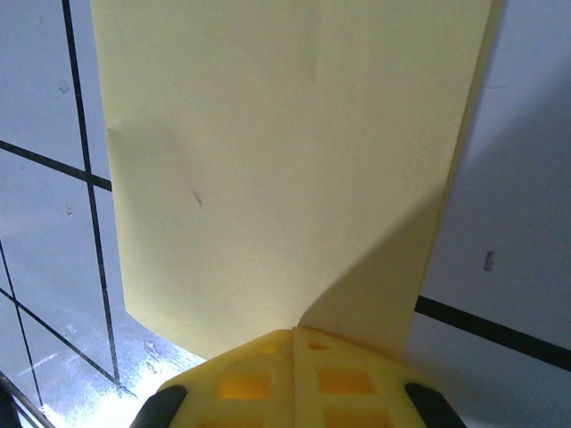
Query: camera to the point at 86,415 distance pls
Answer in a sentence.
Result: The camera sees the point at 86,415 at a depth of 0.202 m.
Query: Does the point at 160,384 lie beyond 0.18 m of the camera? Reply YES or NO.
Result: NO.
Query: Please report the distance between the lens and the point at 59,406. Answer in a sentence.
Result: Looking through the camera, the point at 59,406 is about 0.224 m away.
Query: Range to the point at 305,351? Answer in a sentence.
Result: The range from the camera to the point at 305,351 is 0.076 m.
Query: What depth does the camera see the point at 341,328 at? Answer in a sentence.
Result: The point at 341,328 appears at a camera distance of 0.084 m.
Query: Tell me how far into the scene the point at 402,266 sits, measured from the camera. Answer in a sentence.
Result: The distance from the camera to the point at 402,266 is 0.071 m.
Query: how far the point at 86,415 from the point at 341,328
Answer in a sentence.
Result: The direct distance between the point at 86,415 and the point at 341,328 works out to 0.195 m.
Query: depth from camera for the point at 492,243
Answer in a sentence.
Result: From where the picture was taken, the point at 492,243 is about 0.061 m away.
